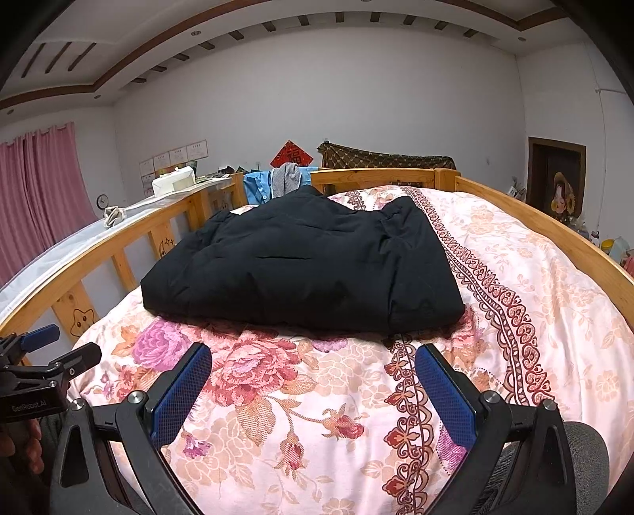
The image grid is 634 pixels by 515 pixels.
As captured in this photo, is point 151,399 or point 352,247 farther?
point 352,247

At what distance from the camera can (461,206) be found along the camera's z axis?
0.492 meters

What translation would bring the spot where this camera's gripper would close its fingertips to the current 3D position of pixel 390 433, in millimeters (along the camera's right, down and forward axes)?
(67, 108, 45)

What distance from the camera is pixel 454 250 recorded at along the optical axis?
1.332 ft

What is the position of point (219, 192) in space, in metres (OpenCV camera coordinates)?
(-0.480, -0.406, 1.104)

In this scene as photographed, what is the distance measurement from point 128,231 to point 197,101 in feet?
7.534

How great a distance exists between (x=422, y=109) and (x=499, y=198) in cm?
201.5

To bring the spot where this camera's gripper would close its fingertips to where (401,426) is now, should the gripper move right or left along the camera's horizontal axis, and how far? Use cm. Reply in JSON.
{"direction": "right", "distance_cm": 7.8}

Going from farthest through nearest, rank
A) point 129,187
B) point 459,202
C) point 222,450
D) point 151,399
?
1. point 129,187
2. point 459,202
3. point 222,450
4. point 151,399

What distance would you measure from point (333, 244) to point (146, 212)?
72.4 centimetres

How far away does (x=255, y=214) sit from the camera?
36.0 centimetres

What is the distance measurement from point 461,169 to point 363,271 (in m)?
2.560

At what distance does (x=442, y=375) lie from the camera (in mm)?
84

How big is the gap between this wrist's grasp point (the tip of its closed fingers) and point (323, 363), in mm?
144

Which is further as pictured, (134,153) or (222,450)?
(134,153)

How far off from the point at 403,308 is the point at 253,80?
2.610m

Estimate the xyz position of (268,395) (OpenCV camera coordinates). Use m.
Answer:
(-0.047, 0.124, 0.219)

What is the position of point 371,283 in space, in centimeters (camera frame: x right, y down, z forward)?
(6.2, 1.2, 26.0)

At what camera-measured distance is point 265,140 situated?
2.122 m

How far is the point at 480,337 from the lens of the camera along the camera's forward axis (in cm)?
22.3

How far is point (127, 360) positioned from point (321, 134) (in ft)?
7.685

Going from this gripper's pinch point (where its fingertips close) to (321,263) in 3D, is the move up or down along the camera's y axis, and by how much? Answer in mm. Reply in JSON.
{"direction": "up", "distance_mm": 47}

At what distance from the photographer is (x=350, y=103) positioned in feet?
6.149

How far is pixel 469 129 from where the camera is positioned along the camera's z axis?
180.6 cm

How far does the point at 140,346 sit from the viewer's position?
277mm

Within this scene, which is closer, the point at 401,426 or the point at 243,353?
the point at 401,426

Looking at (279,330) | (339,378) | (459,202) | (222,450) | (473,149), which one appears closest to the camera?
(222,450)
